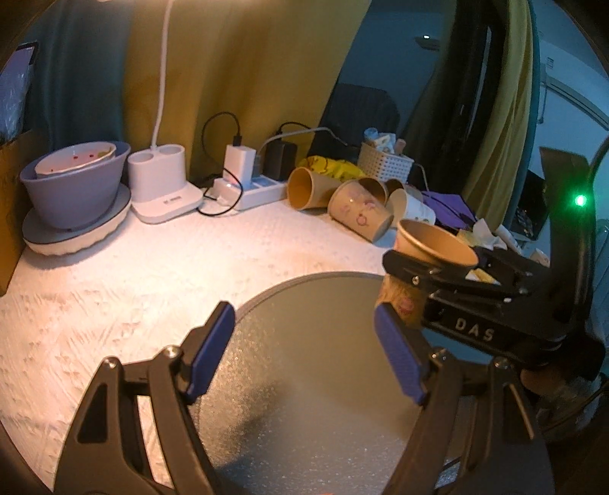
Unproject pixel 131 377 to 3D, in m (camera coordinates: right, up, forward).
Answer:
(-0.065, -0.048, 0.061)

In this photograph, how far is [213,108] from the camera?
0.301 m

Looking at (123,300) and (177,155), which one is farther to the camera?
(177,155)

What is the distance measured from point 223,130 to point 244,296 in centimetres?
27.7

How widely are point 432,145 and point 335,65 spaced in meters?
0.924

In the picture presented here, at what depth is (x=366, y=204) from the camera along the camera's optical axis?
0.329m

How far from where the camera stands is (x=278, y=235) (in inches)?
12.09

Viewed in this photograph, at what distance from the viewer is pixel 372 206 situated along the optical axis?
0.328 m

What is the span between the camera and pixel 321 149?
0.479 meters

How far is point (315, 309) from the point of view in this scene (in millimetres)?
212

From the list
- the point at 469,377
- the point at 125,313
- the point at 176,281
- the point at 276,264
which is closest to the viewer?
the point at 469,377

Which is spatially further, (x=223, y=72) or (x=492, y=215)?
(x=492, y=215)

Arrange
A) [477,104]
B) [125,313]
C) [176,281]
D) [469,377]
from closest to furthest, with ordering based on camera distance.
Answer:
[469,377] < [125,313] < [176,281] < [477,104]

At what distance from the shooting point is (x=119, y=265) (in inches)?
7.28

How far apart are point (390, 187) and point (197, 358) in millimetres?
484

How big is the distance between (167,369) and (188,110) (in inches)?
13.33

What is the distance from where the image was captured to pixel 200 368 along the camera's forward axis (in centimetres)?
7.2

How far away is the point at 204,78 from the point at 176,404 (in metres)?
0.358

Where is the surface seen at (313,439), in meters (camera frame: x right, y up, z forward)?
(0.007, -0.122, 0.115)

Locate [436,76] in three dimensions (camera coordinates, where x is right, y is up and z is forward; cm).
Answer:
(68.5, 89.5, 80.2)

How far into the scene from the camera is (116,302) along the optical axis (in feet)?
0.499

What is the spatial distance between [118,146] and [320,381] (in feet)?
1.204
